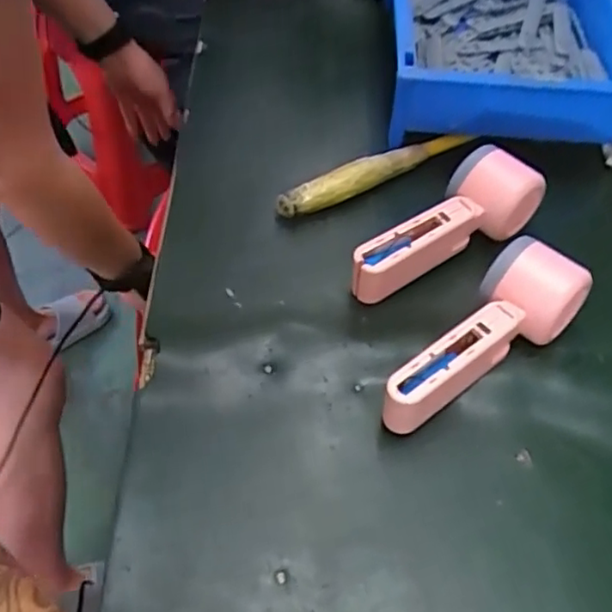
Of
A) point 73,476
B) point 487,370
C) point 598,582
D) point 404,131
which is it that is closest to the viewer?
point 598,582

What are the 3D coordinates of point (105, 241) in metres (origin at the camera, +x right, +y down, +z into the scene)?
(-0.183, -0.058, 0.585)

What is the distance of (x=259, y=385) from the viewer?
413 millimetres

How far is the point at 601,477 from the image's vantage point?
383 millimetres

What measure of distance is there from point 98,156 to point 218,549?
111.9 centimetres

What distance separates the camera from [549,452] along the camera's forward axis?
0.390 metres

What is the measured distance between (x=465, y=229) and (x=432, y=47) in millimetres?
219

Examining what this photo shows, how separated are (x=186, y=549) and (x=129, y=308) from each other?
992 millimetres

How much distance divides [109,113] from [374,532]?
1.015 m

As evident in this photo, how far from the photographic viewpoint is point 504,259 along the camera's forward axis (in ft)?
1.386

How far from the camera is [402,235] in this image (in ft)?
1.465

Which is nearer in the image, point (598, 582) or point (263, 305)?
point (598, 582)

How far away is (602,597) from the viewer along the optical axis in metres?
0.348

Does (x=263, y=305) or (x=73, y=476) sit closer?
(x=263, y=305)

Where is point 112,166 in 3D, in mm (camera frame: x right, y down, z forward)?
(-407, -293, 1347)

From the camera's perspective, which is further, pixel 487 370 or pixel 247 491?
pixel 487 370

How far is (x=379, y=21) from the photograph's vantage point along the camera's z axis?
2.405 ft

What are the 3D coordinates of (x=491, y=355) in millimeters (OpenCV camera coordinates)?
(119, 32, 411)

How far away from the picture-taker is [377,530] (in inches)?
14.37

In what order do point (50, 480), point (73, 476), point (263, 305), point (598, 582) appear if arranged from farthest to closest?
point (73, 476) > point (50, 480) > point (263, 305) > point (598, 582)

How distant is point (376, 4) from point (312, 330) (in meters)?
0.450

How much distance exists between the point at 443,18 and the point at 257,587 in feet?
1.745

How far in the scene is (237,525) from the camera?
1.193 feet
